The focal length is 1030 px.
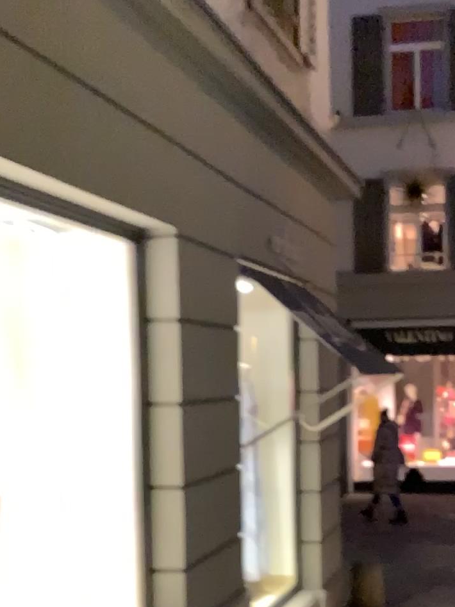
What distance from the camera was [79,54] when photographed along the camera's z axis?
3.94 m

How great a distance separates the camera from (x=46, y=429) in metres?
4.99

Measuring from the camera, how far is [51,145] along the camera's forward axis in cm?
369

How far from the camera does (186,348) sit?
502 cm

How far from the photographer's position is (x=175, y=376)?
4.97 m

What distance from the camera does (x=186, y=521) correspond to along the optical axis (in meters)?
4.88

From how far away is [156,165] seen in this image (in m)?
4.68

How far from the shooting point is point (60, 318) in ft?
16.6

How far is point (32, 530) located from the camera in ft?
16.1
